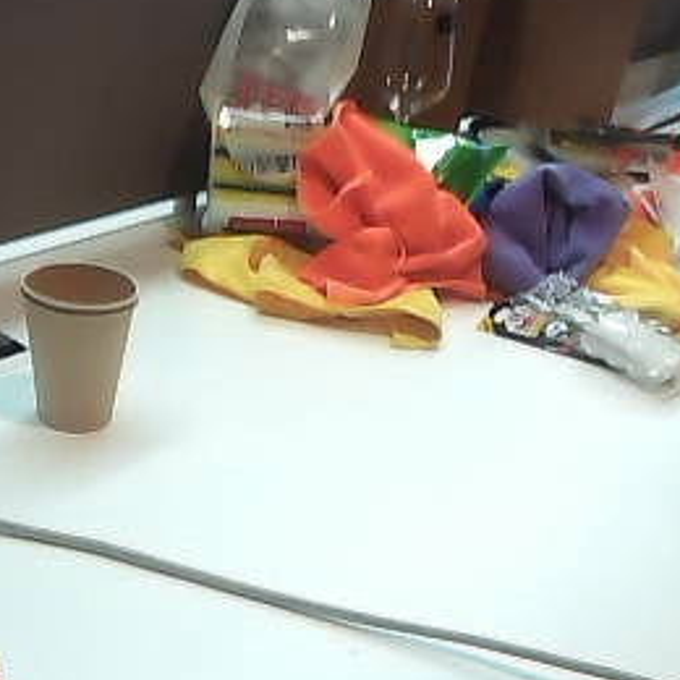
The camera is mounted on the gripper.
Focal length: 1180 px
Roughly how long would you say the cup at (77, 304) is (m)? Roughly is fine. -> 0.11 m
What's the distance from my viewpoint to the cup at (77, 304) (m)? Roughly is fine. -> 0.81 m
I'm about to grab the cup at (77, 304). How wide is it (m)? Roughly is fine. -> 0.06 m
